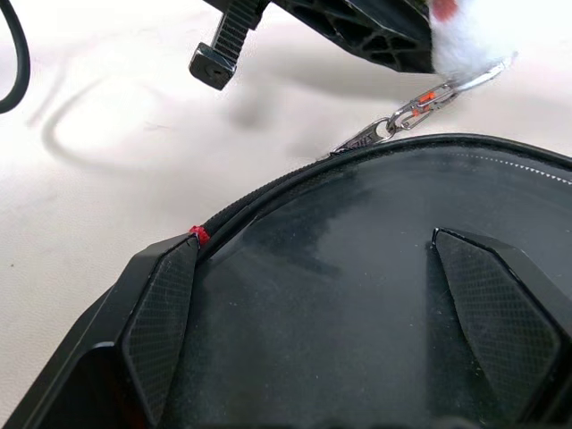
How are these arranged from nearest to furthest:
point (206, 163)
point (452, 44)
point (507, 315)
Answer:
point (507, 315), point (452, 44), point (206, 163)

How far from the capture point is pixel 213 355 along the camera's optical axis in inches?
3.34

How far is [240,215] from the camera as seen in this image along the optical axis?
107 millimetres

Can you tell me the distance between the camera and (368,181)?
0.388ft

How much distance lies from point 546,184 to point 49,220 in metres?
0.168

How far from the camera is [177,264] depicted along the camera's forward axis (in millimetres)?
84

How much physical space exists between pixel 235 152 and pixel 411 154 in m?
0.065

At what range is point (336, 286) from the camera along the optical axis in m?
0.098

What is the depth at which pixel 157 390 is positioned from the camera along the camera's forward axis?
0.215 ft

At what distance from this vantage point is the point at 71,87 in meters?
0.168

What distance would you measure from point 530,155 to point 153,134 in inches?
5.59

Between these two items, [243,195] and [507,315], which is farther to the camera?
[243,195]

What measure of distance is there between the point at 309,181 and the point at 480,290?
59mm

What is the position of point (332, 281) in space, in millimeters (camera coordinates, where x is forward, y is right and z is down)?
(99, 14, 19)

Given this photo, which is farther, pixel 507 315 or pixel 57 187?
pixel 57 187

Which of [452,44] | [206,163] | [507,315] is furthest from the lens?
[206,163]

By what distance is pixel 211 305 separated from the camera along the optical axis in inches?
3.65

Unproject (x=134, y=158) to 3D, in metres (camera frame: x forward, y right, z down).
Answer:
(0.139, -0.058, -0.022)

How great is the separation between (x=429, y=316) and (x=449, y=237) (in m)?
0.022

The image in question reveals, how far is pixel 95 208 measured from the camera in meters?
0.123

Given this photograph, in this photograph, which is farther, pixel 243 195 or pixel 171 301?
pixel 243 195

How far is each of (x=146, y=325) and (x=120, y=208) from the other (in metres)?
0.069

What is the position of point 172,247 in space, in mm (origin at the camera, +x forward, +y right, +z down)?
(84, -26, 8)
